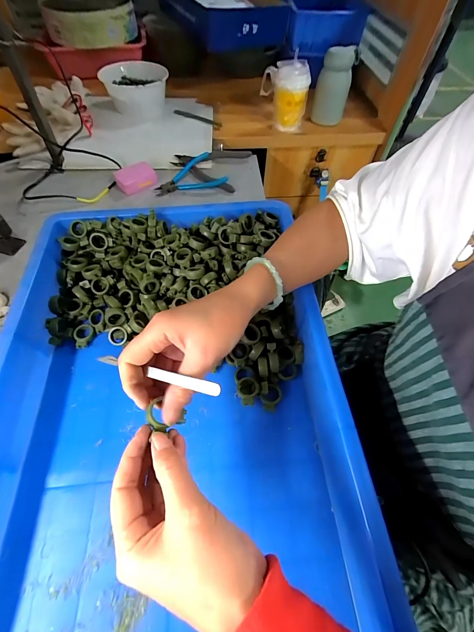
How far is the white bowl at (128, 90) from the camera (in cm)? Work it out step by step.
Opposite edges: (97, 75), (168, 75)
Actual size ~ 19.0 cm
Size in pixels = 168 - 97 = 71 px
Focal length ~ 280 px
Distance from the camera = focal length * actual size / size in pixels = 280 * 19.0 / 71 = 74.9 cm
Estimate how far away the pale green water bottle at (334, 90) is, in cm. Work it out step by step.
Opposite edges: (342, 46), (324, 126)
Actual size ~ 20.2 cm
Size in pixels = sqrt((342 - 324)**2 + (126 - 46)**2) = 82 px
Distance from the camera = focal length * actual size / size in pixels = 280 * 20.2 / 82 = 69.0 cm
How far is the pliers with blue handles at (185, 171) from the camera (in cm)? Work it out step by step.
Opposite edges: (155, 189), (227, 178)
Actual size ~ 15.7 cm
Size in pixels = sqrt((227 - 155)**2 + (189 - 178)**2) = 73 px
Distance from the camera = focal length * actual size / size in pixels = 280 * 15.7 / 73 = 60.2 cm
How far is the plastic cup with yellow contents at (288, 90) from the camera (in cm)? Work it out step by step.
Opposite edges: (297, 48), (281, 131)
Actual size ~ 20.3 cm
Size in pixels = sqrt((297 - 281)**2 + (131 - 48)**2) = 85 px
Distance from the camera = focal length * actual size / size in pixels = 280 * 20.3 / 85 = 66.9 cm
